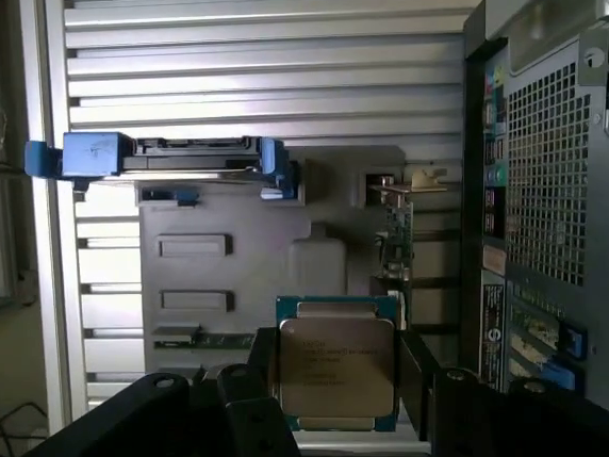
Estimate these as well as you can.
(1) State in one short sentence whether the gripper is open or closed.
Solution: The gripper is closed on an object.
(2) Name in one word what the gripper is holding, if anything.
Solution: CPU
(3) Camera-to-spot at x=380, y=95 range in centimetres?
Solution: 33.7
(4) In terms of depth, which comes first from the camera: the spot at x=459, y=338 or the cpu @ x=336, y=364?
Solution: cpu @ x=336, y=364
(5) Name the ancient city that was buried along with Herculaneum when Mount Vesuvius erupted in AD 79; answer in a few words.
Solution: The city of Pompeii
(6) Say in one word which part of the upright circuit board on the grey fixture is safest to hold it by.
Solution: Edges
